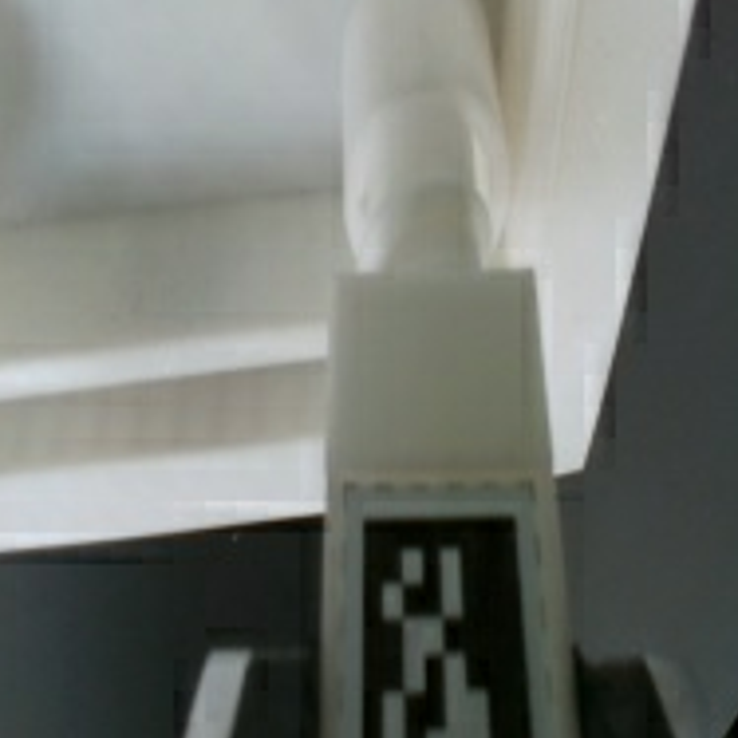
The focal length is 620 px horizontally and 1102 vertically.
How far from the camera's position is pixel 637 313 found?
0.187m

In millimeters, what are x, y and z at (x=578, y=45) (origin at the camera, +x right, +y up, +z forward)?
(37, 32, 109)

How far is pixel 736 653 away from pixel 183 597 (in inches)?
10.33

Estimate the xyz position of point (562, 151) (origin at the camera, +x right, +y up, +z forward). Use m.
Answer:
(0.038, 0.024, 0.120)

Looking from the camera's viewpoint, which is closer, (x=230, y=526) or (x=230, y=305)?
(x=230, y=305)

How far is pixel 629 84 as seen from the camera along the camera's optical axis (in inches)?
4.43

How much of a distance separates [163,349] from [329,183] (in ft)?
0.144

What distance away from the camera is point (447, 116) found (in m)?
0.096

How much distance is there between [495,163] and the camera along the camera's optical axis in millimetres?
104

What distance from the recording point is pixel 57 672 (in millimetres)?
273

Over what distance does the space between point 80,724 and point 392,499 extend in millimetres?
271

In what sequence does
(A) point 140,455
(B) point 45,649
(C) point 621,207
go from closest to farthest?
1. (C) point 621,207
2. (A) point 140,455
3. (B) point 45,649

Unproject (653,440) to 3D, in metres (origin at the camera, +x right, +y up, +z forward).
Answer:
(0.101, -0.014, 0.217)

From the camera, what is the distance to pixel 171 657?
271mm

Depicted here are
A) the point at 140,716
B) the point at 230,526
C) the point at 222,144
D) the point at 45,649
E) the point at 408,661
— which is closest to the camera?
the point at 408,661

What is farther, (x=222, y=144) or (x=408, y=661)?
(x=222, y=144)

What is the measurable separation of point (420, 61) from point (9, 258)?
0.338 feet

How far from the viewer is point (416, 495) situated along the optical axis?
0.079 meters

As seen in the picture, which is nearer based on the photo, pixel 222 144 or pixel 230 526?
pixel 222 144

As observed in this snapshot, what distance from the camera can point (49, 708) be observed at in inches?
11.33

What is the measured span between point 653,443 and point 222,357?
155 mm

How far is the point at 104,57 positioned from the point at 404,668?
0.342 feet

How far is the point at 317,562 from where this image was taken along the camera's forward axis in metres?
0.242
